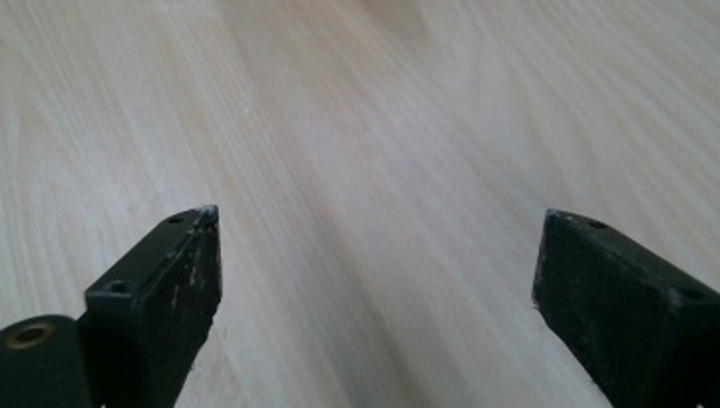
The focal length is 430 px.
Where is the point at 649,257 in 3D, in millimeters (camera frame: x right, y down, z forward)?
(49, 9, 76)

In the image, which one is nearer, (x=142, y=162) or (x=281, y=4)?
(x=142, y=162)

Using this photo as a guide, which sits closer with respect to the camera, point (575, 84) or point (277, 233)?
point (277, 233)

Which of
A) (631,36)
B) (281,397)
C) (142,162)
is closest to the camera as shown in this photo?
(281,397)

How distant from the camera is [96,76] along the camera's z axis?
7.08 inches

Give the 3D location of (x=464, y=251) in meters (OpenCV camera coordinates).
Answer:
(0.038, 0.017, 0.160)

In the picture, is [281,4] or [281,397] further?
[281,4]

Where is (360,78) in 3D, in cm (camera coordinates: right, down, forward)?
(0.0, -5.3, 18.1)

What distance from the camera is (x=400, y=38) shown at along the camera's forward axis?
188 mm

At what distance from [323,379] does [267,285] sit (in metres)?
0.037

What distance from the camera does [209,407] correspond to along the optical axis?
142 millimetres

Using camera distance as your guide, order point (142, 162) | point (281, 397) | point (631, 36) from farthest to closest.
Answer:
point (631, 36) > point (142, 162) > point (281, 397)

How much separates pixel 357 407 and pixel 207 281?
0.082 metres

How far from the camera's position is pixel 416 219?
163 millimetres

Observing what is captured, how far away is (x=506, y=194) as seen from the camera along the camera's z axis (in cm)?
16.7

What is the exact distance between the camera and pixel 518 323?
0.153 meters

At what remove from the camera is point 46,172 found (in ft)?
0.545

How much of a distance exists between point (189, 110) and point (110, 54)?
0.048 m

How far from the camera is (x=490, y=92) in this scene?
180 millimetres

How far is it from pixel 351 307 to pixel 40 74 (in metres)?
0.167

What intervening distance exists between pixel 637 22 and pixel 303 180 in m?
0.160

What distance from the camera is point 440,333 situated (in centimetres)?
15.1

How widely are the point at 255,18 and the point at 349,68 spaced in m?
0.050
